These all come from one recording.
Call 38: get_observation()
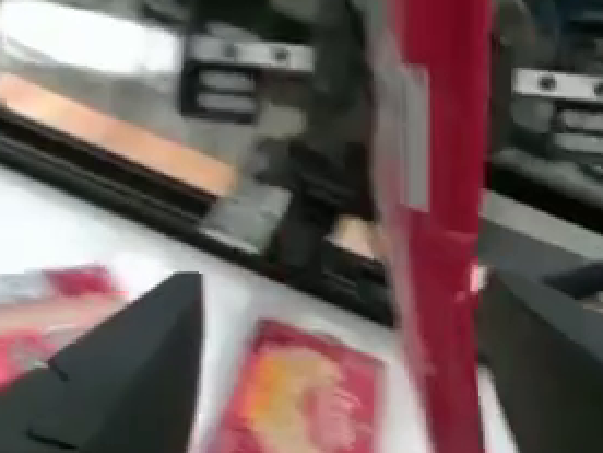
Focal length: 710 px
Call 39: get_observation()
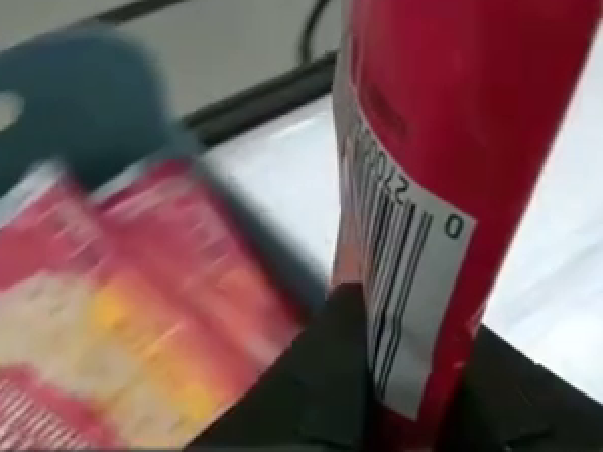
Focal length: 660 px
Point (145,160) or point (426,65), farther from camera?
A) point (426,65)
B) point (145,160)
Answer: B
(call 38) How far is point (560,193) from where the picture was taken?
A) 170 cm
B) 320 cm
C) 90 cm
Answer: C
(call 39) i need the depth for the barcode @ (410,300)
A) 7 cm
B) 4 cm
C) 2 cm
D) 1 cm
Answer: A
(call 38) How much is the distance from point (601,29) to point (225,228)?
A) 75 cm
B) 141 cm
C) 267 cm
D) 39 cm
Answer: D
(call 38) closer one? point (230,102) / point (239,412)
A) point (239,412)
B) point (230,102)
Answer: B
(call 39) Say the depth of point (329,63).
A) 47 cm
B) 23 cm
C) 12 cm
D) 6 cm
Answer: A
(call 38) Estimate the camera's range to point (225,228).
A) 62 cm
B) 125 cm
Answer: A
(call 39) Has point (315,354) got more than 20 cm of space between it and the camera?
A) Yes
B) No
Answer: B
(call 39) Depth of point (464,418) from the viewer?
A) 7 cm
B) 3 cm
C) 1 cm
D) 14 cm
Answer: A
